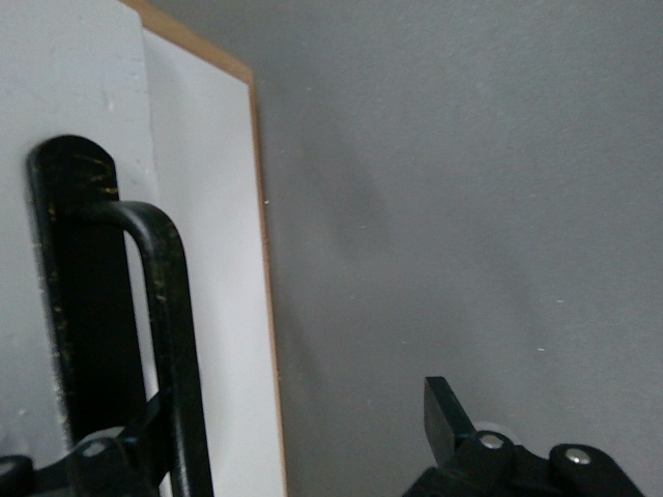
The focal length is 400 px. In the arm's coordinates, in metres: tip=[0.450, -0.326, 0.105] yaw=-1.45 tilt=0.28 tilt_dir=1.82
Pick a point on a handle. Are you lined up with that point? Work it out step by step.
Handle: pixel (167, 311)
Where the gripper would land: (366, 322)
Offset right in the picture ~ -0.026 m
Offset up in the picture ~ 0.051 m
Picture right, in the arm's axes = (cos(yaw), sin(yaw)) = (cos(-1.45), sin(-1.45)) = (0.121, -0.993)
Picture up, in the arm's axes = (-sin(yaw), cos(yaw)) = (0.993, 0.121)
Move = offset right * picture right + offset up * picture up = -0.026 * (0.121, -0.993) + 0.051 * (0.993, 0.121) = (0.047, 0.032) m
Target = tip + move = (0.450, -0.326) + (0.047, 0.032) = (0.497, -0.294) m
Length of the move = sqrt(0.047**2 + 0.032**2) = 0.057 m
Lined up (within 0.02 m)? 0.057 >= 0.02, so no
